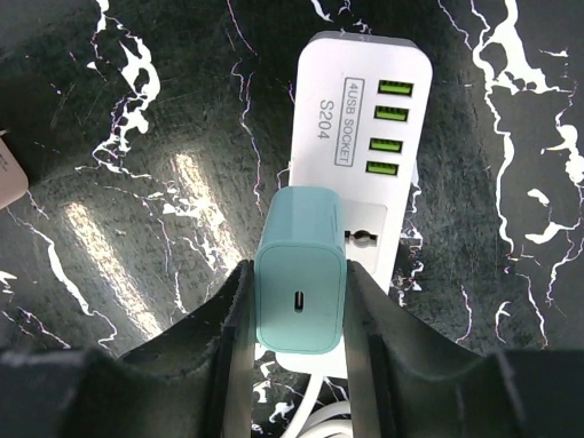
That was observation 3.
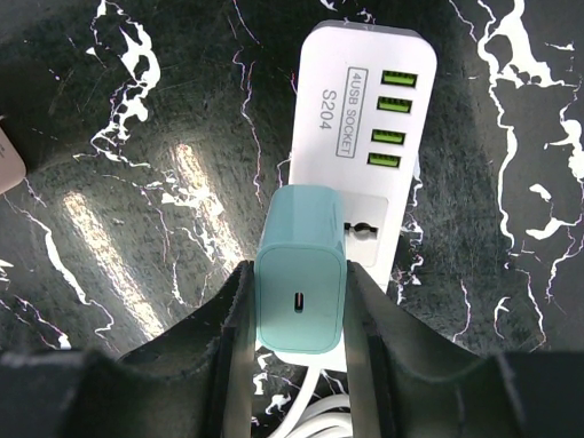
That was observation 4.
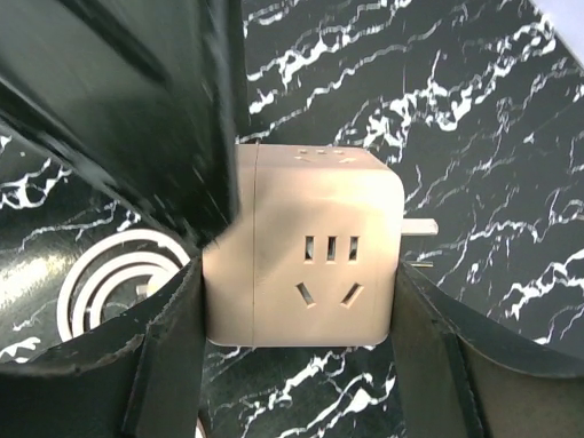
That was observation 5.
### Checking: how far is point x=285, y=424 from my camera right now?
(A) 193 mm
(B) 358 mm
B

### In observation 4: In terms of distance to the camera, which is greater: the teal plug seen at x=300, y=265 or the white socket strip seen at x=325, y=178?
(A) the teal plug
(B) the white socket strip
B

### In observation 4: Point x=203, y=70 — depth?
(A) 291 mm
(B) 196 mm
B

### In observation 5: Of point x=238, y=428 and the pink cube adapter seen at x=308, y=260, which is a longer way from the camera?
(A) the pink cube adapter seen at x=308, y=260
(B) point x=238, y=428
B

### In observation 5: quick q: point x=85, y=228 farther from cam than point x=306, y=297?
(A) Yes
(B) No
A

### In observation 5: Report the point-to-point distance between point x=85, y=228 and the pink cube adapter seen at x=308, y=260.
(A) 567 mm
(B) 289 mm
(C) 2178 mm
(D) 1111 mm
B

